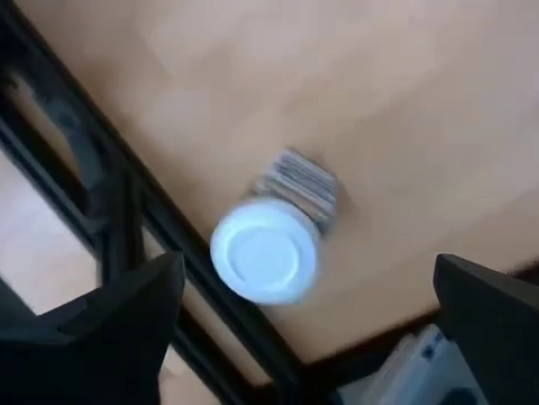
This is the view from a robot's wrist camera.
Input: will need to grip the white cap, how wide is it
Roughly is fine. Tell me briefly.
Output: It's about 44mm across.
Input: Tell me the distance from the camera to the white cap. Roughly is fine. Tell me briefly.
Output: 146mm.
